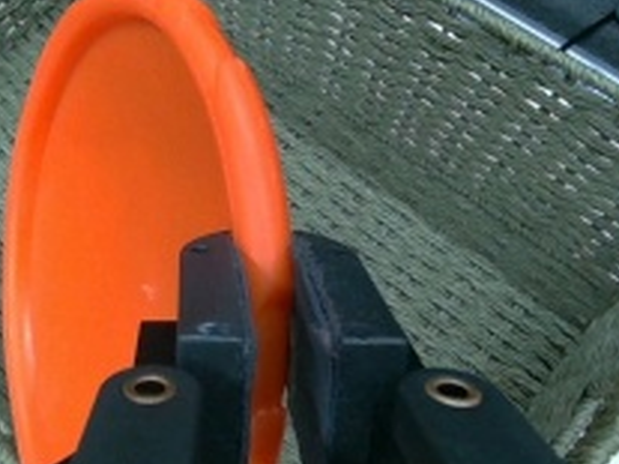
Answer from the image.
estimated depth of the point at column 231, row 411 (centimeters): 7.7
viewer distance to the point at column 336, row 19 (centimeters): 34.2
the point at column 330, row 88 camera range (centimeters): 38.9
the point at column 240, row 163 distance from viewpoint (centimeters): 9.9
the point at column 28, row 37 depth estimate (centimeters): 40.0
distance from the point at column 231, row 411 to the point at column 336, row 19 (centimeters): 29.6
the point at column 279, row 142 depth estimate (centimeters): 38.9
